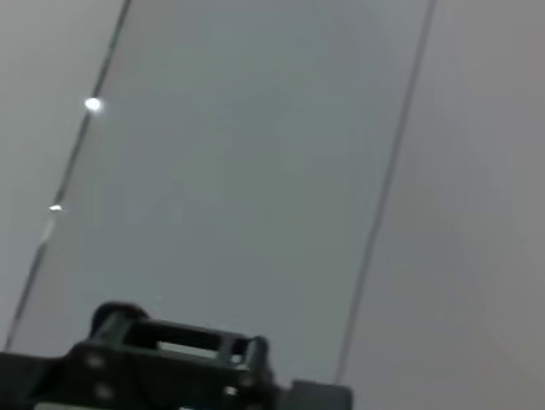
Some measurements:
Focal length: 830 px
The spot at pixel (384, 21) or the spot at pixel (471, 155), farther from camera? Tell me briefly. Probably the spot at pixel (384, 21).
The spot at pixel (58, 156) or the spot at pixel (439, 164), farther from camera? Tell me briefly. Probably the spot at pixel (58, 156).
The spot at pixel (148, 148) or the spot at pixel (415, 47), farther from camera? Tell me briefly. Probably the spot at pixel (148, 148).
How far away does the spot at pixel (347, 173) sit from the point where this was shot? Tell me briefly. Looks like 69.0 centimeters.
Estimate the distance that separates the spot at pixel (58, 156) and the spot at pixel (384, 21). Tell me briefly. 38.1 centimeters or so.
